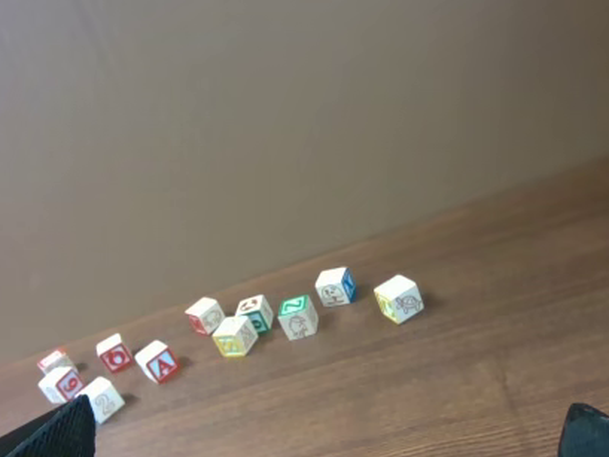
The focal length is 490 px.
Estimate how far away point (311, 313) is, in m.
0.484
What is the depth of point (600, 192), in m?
0.522
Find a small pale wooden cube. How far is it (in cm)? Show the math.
Location: (99, 390)
Edge pixels: (90, 384), (112, 414)
Apparent span = sqrt((112 - 90)^2 + (414 - 384)^2) = 37 px
Real span: about 3.7 cm
Depth = focal length * real span / apparent span = 490 * 3.7 / 37 = 49.0 cm
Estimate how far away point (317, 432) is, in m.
0.360
